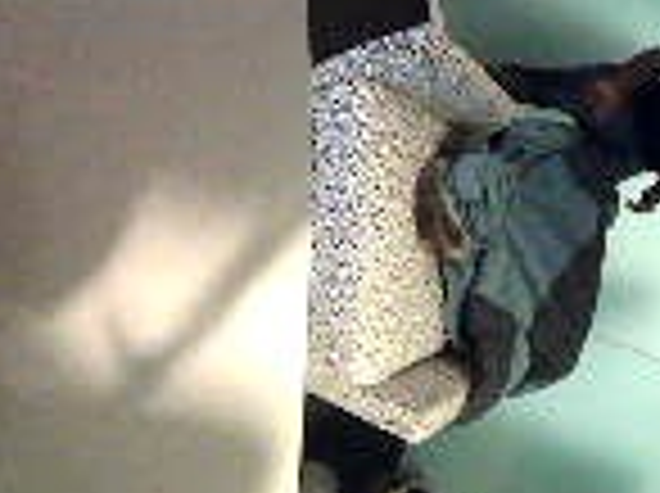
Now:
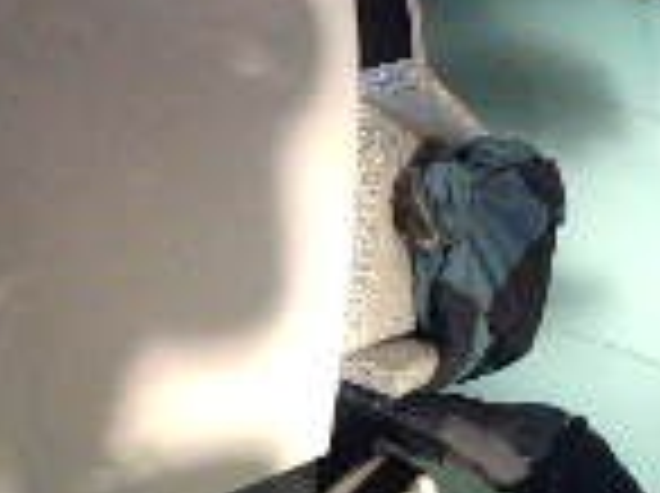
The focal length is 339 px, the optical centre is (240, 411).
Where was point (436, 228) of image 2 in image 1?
[467, 232]
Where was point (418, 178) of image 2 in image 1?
[444, 173]
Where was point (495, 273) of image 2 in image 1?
[537, 283]
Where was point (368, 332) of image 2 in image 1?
[383, 362]
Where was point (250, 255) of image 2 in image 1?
[80, 487]
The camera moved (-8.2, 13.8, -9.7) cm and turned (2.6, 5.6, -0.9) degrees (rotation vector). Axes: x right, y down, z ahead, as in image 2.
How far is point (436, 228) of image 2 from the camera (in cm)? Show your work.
Match in image 1: (467, 232)
Lens distortion: too large to triangulate
Estimated depth ≈ 76.3 cm
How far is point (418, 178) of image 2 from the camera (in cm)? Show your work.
Match in image 1: (444, 173)
Lens distortion: too large to triangulate
Estimated depth ≈ 69.2 cm
